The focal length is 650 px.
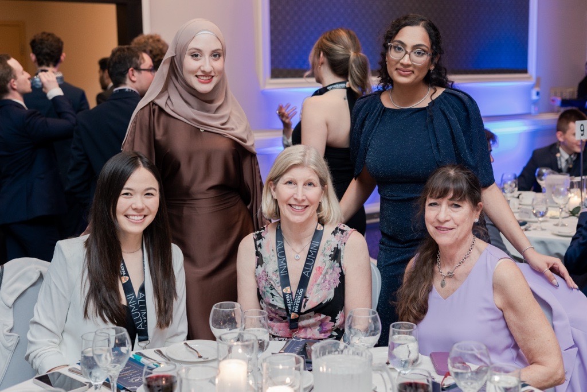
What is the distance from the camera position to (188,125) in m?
2.81

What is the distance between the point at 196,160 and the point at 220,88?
38cm

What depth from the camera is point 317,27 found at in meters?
5.85

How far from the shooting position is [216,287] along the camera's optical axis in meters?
2.79

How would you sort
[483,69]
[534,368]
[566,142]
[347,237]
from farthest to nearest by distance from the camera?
[483,69] → [566,142] → [347,237] → [534,368]

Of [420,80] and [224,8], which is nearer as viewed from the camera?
[420,80]

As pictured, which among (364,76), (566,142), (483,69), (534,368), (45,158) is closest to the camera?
(534,368)

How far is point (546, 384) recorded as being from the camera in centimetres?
191

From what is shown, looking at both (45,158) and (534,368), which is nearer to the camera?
(534,368)

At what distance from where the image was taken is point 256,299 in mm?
2379

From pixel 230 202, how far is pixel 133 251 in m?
0.68

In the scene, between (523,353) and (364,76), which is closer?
(523,353)

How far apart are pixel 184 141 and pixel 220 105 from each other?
276 millimetres

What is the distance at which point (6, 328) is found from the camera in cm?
218

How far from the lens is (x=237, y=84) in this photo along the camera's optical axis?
541 centimetres

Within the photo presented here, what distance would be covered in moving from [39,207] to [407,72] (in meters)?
2.85

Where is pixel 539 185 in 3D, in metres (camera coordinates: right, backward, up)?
(2.02, -5.36, 0.08)

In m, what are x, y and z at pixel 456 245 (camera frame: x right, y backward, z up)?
(0.53, -2.12, -0.16)

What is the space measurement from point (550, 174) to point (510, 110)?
297cm

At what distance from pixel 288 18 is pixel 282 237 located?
11.9 feet

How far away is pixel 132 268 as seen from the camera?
2.27m

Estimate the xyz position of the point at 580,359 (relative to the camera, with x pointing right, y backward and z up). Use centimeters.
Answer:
(93, -212, -53)

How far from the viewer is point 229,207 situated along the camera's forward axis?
2893 millimetres
